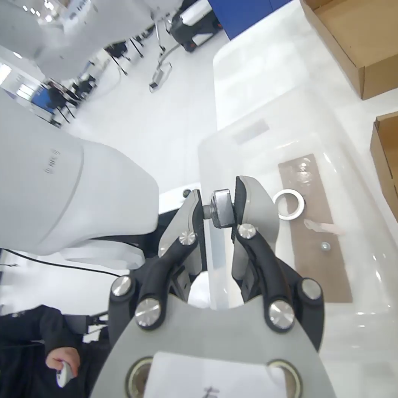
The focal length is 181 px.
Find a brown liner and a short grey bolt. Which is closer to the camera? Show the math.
Brown liner: pixel (319, 241), depth: about 25.2 cm
Short grey bolt: pixel (219, 213), depth: about 11.7 cm
Compare the depths: 11.7 < 25.2
Closer: short grey bolt
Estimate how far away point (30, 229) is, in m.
0.244
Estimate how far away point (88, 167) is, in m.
0.293
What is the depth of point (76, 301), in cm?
151.4
